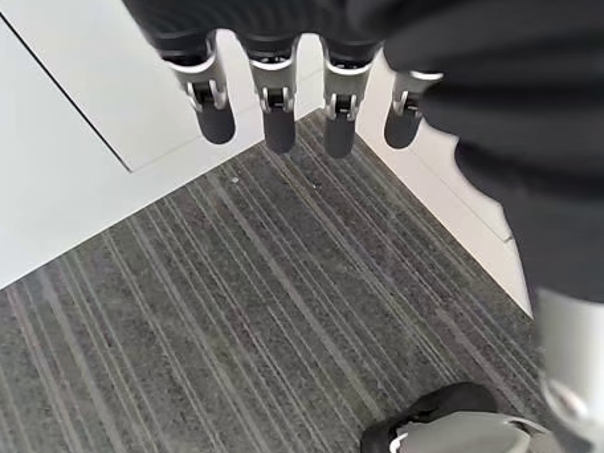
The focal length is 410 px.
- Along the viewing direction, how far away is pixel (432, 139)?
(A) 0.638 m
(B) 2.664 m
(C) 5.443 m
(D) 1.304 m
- (A)
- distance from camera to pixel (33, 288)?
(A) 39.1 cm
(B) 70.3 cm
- (B)
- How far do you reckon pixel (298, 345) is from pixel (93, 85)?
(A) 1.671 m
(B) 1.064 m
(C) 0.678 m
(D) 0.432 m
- (D)
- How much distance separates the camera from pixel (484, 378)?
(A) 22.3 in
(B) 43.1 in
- (A)
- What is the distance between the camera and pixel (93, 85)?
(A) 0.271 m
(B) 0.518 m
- (B)
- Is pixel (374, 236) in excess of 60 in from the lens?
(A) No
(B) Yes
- (A)
